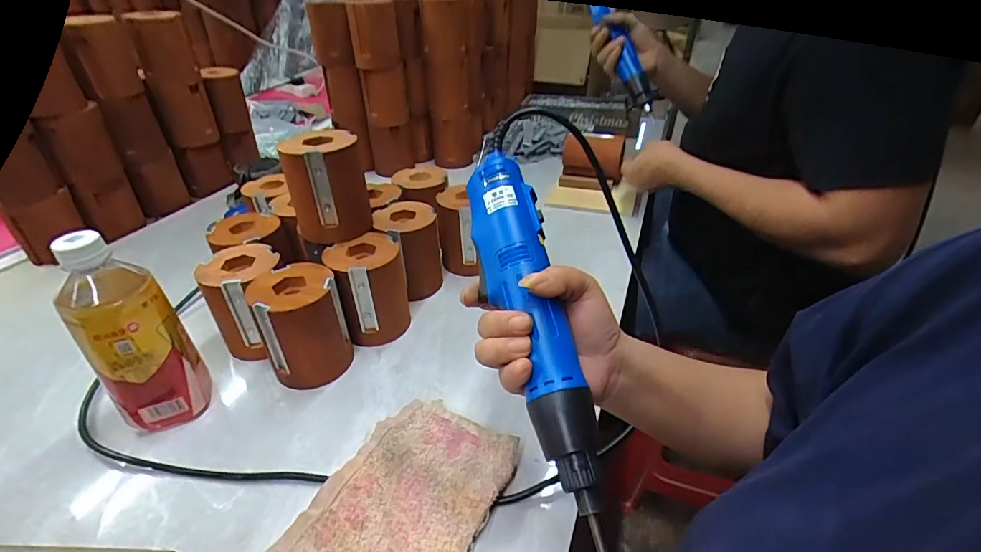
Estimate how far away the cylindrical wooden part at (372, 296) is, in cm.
50.1
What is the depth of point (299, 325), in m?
0.413
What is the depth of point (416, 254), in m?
0.534
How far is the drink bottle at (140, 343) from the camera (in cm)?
38.4
